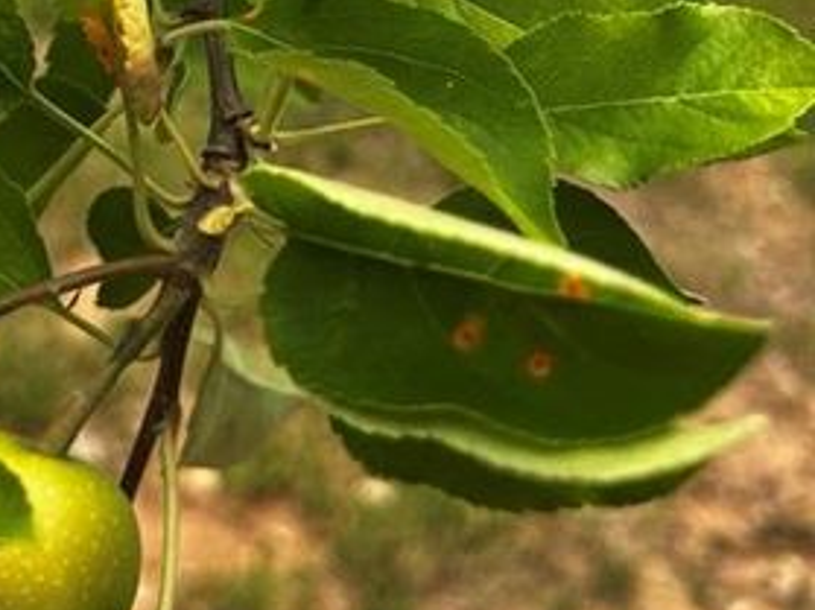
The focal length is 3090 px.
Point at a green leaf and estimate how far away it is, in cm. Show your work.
Position in the image: (477, 319)
Edge pixels: (273, 267), (722, 383)
Apparent size = √((722 - 273)² + (383 - 267)²) = 464 px
Real size ≈ 6.8 cm
Depth = focal length · real size / apparent size = 3090 · 6.8 / 464 = 45.3 cm
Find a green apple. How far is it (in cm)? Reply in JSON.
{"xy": [27, 591], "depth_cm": 48.1}
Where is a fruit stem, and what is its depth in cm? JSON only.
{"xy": [51, 293], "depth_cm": 51.4}
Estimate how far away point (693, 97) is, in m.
0.504
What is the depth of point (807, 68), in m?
0.501
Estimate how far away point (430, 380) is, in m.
0.462
